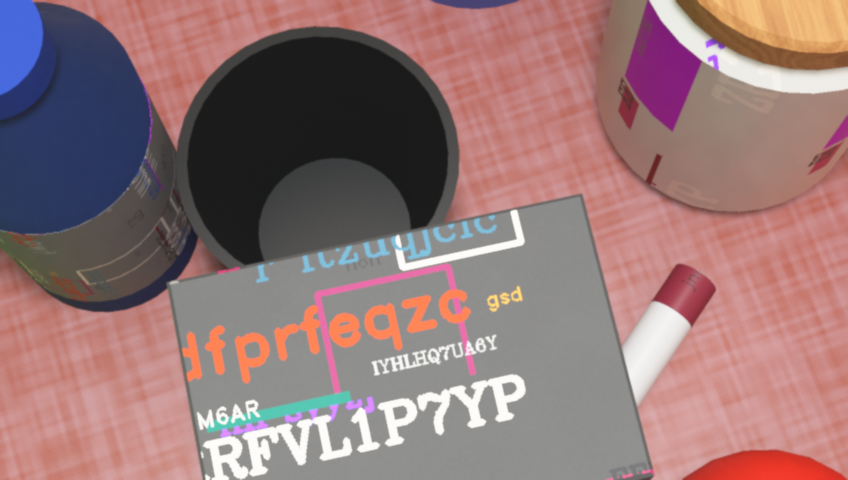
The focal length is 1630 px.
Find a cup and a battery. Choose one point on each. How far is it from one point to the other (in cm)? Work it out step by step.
Cup: pixel (314, 147), depth ~ 49.9 cm
Battery: pixel (665, 326), depth ~ 48.1 cm
Gap in the image plane ~ 11.8 cm
Depth gap = 49.9 - 48.1 = 1.8 cm
Straight-line distance = sqrt(gap in the image plane**2 + depth gap**2) = sqrt(11.8**2 + 1.8**2) = 11.9 cm
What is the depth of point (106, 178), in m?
0.400
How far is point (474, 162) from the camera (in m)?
0.510
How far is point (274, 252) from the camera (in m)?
0.499
